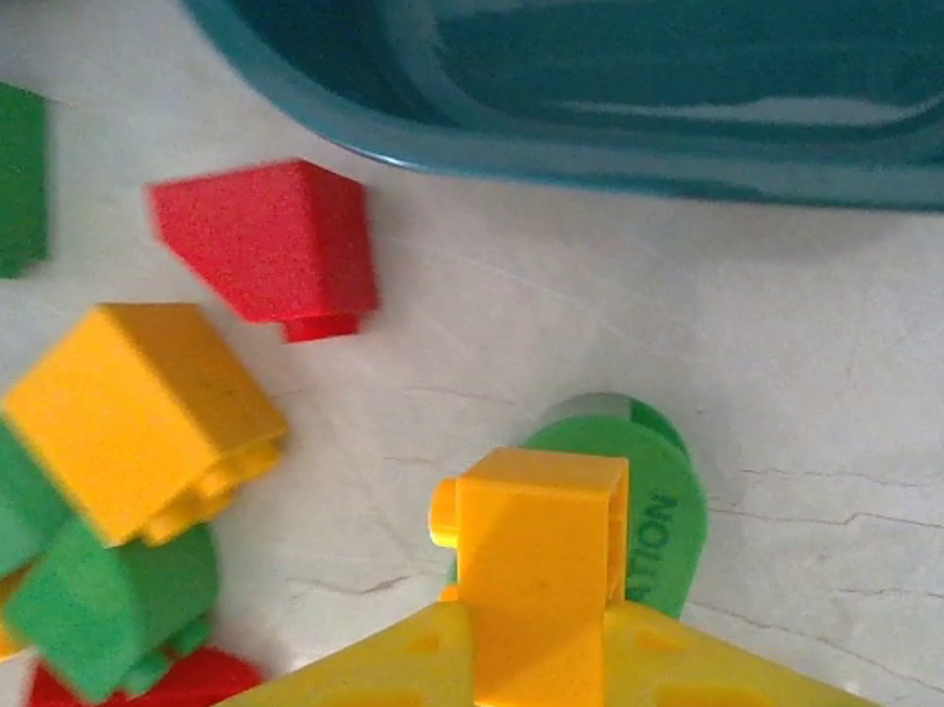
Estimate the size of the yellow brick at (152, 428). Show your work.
Actual size ≈ 4.8 cm
Opposite edges: (75, 331), (217, 511)
Apparent size = √((217 - 75)² + (511 - 331)²) = 229 px
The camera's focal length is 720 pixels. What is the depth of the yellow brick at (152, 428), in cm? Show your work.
Depth = focal length × actual size / apparent size = 720 × 4.8 / 229 = 15.1 cm
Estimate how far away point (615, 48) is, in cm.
14.5
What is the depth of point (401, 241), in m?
0.16
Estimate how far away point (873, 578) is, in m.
0.15
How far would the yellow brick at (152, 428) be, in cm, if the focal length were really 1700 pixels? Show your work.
Depth = focal length × actual size / apparent size = 1700 × 4.8 / 229 = 35.6 cm
